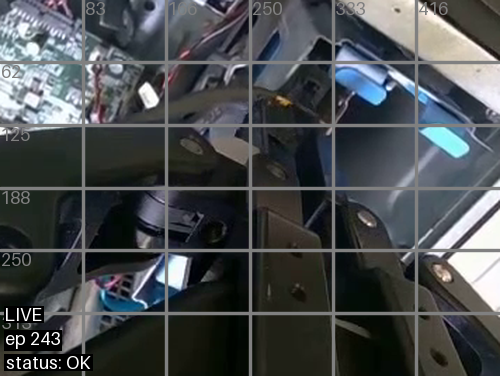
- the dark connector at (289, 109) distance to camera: 15.0 cm.
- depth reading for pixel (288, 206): 10.9 cm.
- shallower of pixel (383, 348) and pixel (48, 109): Pixel (383, 348).
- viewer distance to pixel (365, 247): 11.2 cm.
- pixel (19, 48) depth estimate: 27.9 cm.
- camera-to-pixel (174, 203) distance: 10.6 cm.
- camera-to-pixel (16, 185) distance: 7.8 cm.
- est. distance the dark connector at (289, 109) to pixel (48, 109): 19.1 cm.
